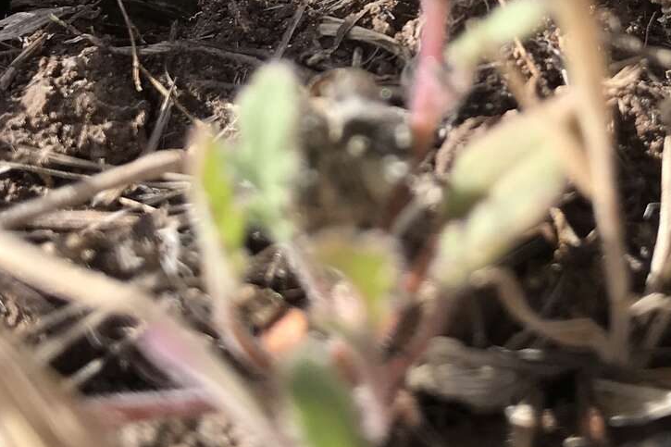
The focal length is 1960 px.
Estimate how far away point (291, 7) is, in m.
0.159
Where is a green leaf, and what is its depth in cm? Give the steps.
Location: (271, 147)
Endpoints: (269, 62), (277, 242)
Apparent size = sqrt((277 - 269)**2 + (242 - 62)**2) = 180 px
Physical size ~ 1.1 cm
Distance = focal length * physical size / apparent size = 1960 * 1.1 / 180 = 12.0 cm
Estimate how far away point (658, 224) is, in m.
0.138
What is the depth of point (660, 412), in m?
0.122
